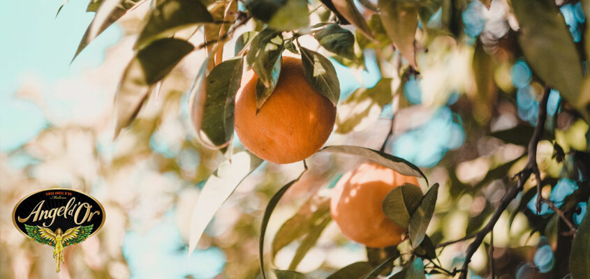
How far does the orange near (283, 116) lie from the point of view of this shot? Give it in cm. Roughly is fine.
=> Looks like 56 centimetres.
How far does the green leaf near (219, 192) lie from the point of view of this shot? Give it in cm. Roughly is fine.
=> Looks like 60 centimetres.
How far does the dark green leaf near (378, 159) lie from the point of view of this shot? Give it in cm. Roughly is fine.
=> Looks like 62 centimetres.
How far does pixel (438, 100) lie from the point of view of this shot? Give it in cm. Roughly is fine.
=> Looks like 87 centimetres.
How far does pixel (283, 110) lie from the point of view of this shot? Give it in cm. Roughly is fine.
=> Looks like 56 centimetres.
How far does pixel (293, 84) lie from the point of view of this shot? Give it in cm. Roughly is fine.
=> Looks like 56 centimetres.
Let me know the depth of pixel (410, 205). Give it in cm. Roughly is fine.
=> It's about 63 centimetres away.
Work out how far the green leaf near (219, 192) is from the dark green leaf near (378, 159). Give it in cm. Roughly is fine.
=> Straight line: 12 centimetres.
